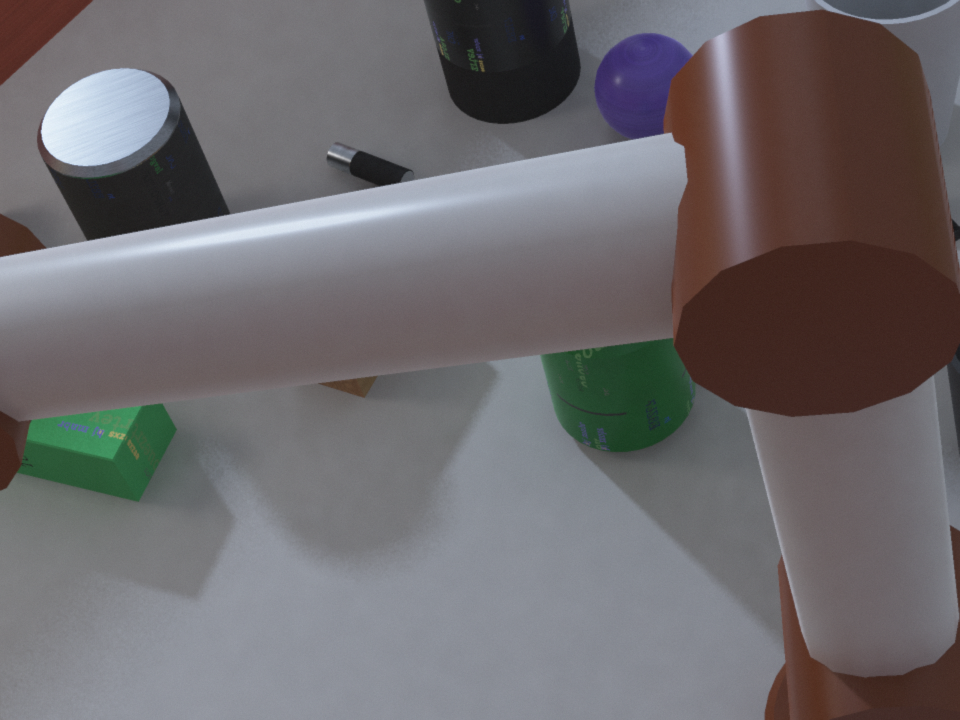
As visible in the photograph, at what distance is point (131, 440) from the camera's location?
2.873ft

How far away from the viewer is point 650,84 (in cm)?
93.0

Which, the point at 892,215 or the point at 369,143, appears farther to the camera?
the point at 369,143

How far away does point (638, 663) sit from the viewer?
2.601ft

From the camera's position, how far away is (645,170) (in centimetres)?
47.6

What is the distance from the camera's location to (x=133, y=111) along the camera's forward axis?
0.899m

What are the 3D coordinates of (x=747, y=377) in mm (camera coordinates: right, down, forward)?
(69, 5, 471)

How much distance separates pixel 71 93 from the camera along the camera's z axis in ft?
3.002

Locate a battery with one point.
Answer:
[367, 166]

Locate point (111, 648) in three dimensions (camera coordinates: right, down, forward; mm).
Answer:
(-172, 134, 846)

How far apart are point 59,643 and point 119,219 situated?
0.692 feet

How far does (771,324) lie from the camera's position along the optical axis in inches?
17.82

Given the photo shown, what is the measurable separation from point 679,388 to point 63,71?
468mm

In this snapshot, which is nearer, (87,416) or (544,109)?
(87,416)

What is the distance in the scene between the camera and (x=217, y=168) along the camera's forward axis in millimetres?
1021

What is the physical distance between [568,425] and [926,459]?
12.85 inches

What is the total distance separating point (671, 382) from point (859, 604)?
249 mm

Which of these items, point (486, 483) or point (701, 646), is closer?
point (701, 646)
